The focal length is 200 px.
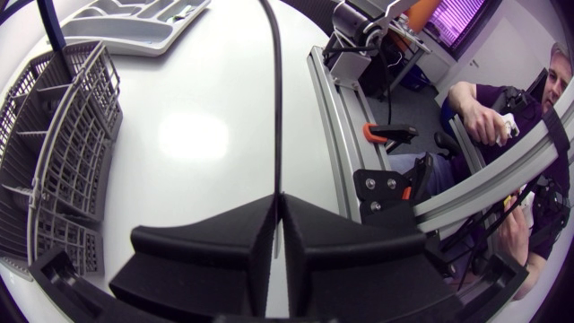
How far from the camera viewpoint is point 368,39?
255 mm

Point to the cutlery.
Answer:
(275, 107)

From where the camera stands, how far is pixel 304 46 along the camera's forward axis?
1.440 feet

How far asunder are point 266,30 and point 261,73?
17.5 centimetres

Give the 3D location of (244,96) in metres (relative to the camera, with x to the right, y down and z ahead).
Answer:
(-0.051, -0.075, 0.295)

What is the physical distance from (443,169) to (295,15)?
30.07 inches

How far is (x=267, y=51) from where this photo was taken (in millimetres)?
379

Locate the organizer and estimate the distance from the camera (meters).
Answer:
(134,18), 0.266 meters

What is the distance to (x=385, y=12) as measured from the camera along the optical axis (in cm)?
23.3

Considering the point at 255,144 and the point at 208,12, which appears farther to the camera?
the point at 208,12

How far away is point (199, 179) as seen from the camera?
0.212 m

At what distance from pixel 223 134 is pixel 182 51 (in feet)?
0.646

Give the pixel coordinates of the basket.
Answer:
[54, 135]

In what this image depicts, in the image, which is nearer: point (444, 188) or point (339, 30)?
point (339, 30)

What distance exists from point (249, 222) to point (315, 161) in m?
0.219

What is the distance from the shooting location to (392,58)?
1.367m

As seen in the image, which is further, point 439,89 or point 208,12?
point 439,89

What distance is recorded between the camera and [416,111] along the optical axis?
2.022 metres

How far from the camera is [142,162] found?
19.8 cm

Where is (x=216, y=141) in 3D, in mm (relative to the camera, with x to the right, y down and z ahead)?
(-76, -6, 243)
